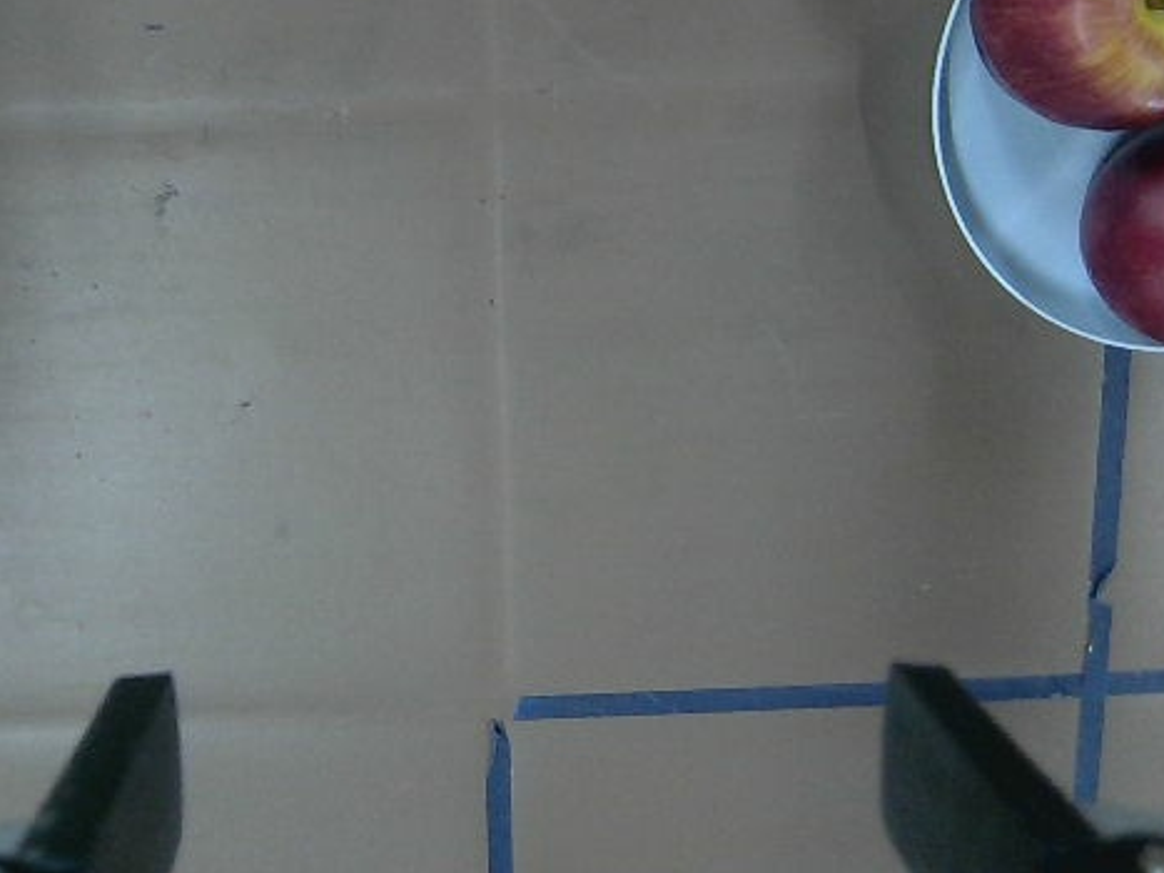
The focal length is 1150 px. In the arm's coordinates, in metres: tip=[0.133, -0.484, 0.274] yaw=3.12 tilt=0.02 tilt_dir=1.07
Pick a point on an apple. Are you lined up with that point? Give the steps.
Apple: pixel (1100, 3)
Going straight down, the gripper lands at: (481, 353)
Offset right in the picture: about 0.186 m
Offset up in the picture: about 0.115 m
Picture right, in the arm's axes = (cos(yaw), sin(yaw)) = (cos(3.12), sin(3.12)) = (-1.000, 0.022)
Picture up, in the arm's axes = (-sin(yaw), cos(yaw)) = (-0.022, -1.000)
Move = offset right * picture right + offset up * picture up = 0.186 * (-1.000, 0.022) + 0.115 * (-0.022, -1.000) = (-0.189, -0.111) m
Goal = tip + move = (0.133, -0.484) + (-0.189, -0.111) = (-0.056, -0.595) m
Length of the move = sqrt((-0.189)^2 + (-0.111)^2) = 0.219 m
Lined up (within 0.02 m)? 0.219 >= 0.02, so no
